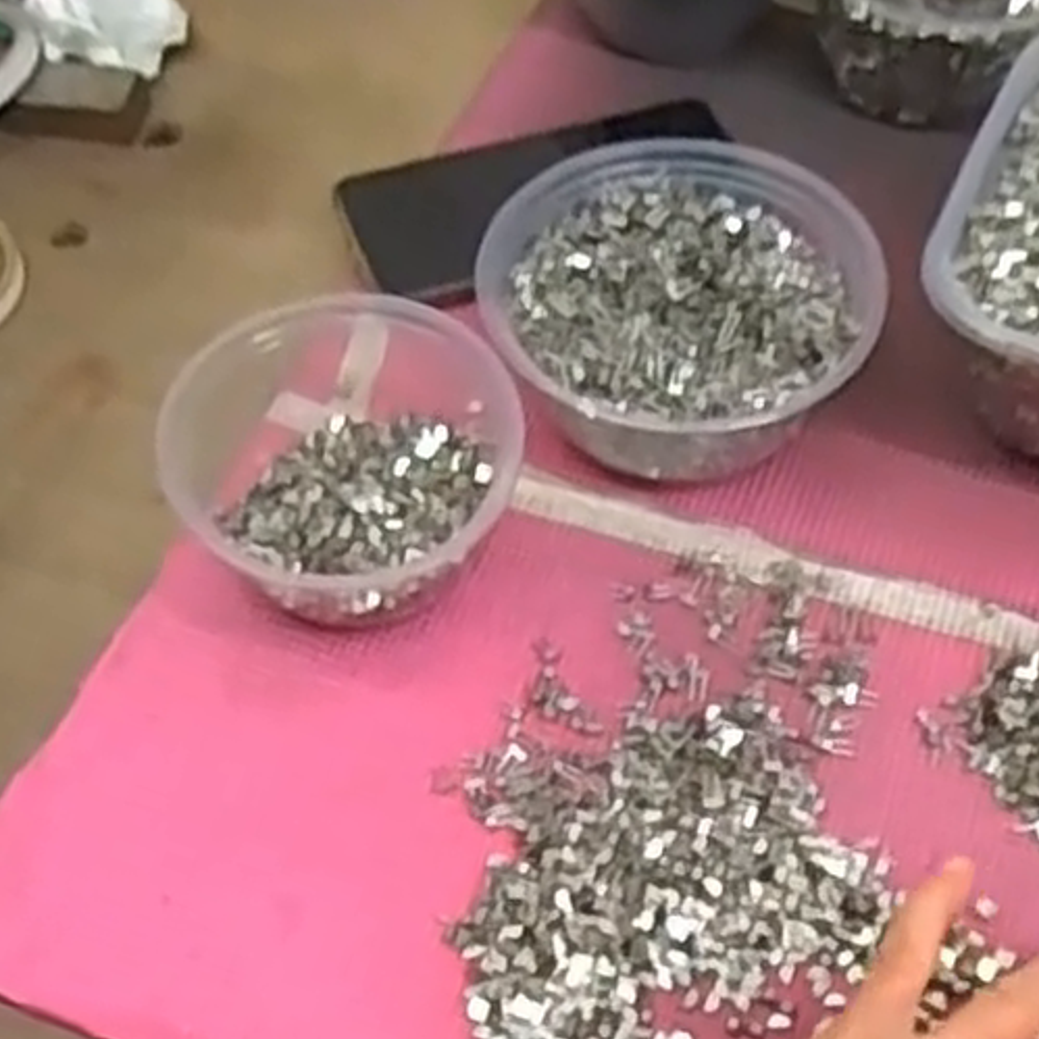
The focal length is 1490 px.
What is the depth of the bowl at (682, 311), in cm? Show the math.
Opposite edges: (477, 311), (888, 311)
Physical span ≈ 14.7 cm
Span in the image = 888 - 477 = 411 px
Depth = focal length × physical span / span in the image = 1490 × 14.7 / 411 = 53.3 cm
